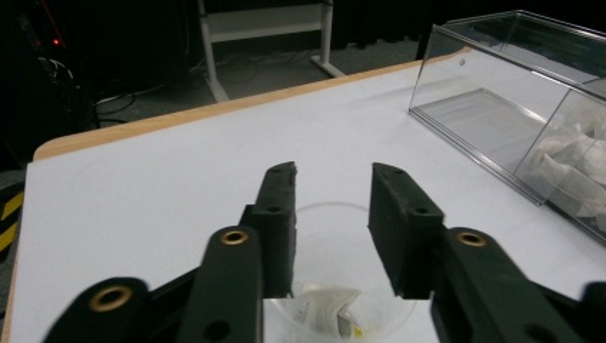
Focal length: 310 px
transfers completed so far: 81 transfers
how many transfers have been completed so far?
81 transfers

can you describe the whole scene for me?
a black two-fingered gripper is held open over a white tabletop with a light wood edge, with a round clear container just below it holding something pale with a bit of yellow. to the right there's a clear box with pale, crumpled pouches inside. the background is dark, with some cables and a white metal frame on the floor.

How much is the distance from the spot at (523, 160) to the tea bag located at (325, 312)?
24.8 cm

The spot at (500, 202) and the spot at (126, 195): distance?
35.7 cm

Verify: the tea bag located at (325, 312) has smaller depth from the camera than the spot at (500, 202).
yes

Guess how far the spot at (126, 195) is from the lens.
29.1 cm

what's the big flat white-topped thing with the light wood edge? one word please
table

